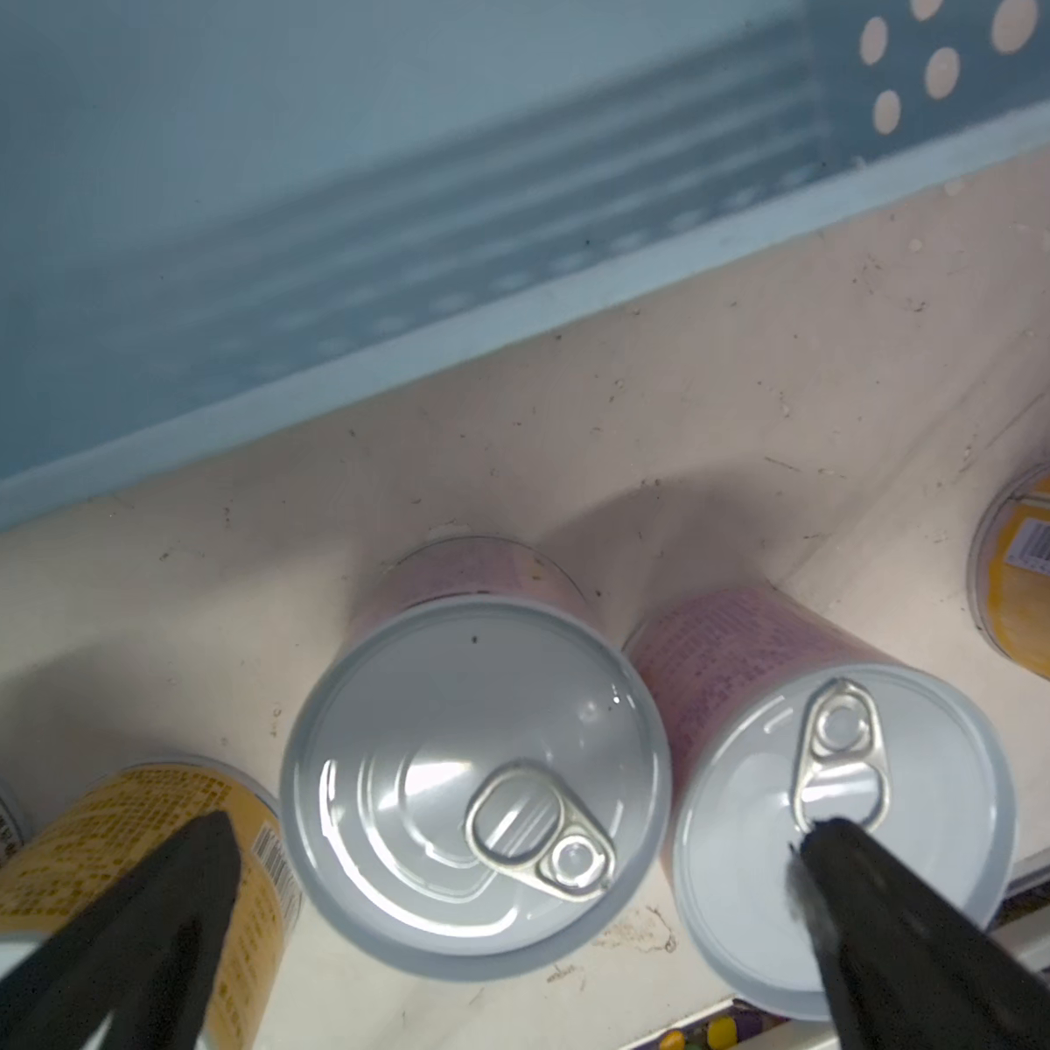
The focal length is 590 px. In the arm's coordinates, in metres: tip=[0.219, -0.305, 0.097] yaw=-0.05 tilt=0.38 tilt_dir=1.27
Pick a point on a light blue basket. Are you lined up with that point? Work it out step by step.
Light blue basket: at (82, 238)
Where the gripper would land: (516, 784)
Gap right in the image ≈ -0.103 m
Gap up in the image ≈ 0.111 m
Image right, in the arm's axes = (cos(yaw), sin(yaw)) = (cos(-0.05), sin(-0.05)) = (0.999, -0.050)
Image up, in the arm's axes = (-sin(yaw), cos(yaw)) = (0.050, 0.999)
Move = gap right × image right + gap up × image up = -0.103 × (0.999, -0.050) + 0.111 × (0.050, 0.999) = (-0.097, 0.116) m
Goal = tip + move = (0.219, -0.305) + (-0.097, 0.116) = (0.122, -0.189) m
Length of the move = √((-0.097)² + 0.116²) = 0.151 m
Lined up (within 0.02 m)? 0.151 ≥ 0.02, so no
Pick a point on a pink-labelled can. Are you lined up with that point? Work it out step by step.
Pink-labelled can: at (812, 731)
Where the gripper would land: (516, 784)
Gap right in the image ≈ 0.060 m
Gap up in the image ≈ 0.007 m
Image right, in the arm's axes = (cos(yaw), sin(yaw)) = (cos(-0.05), sin(-0.05)) = (0.999, -0.050)
Image up, in the arm's axes = (-sin(yaw), cos(yaw)) = (0.050, 0.999)
Move = gap right × image right + gap up × image up = 0.060 × (0.999, -0.050) + 0.007 × (0.050, 0.999) = (0.060, 0.004) m
Goal = tip + move = (0.219, -0.305) + (0.060, 0.004) = (0.279, -0.301) m
Length of the move = √(0.060² + 0.004²) = 0.060 m
Lined up (within 0.02 m)? 0.060 ≥ 0.02, so no
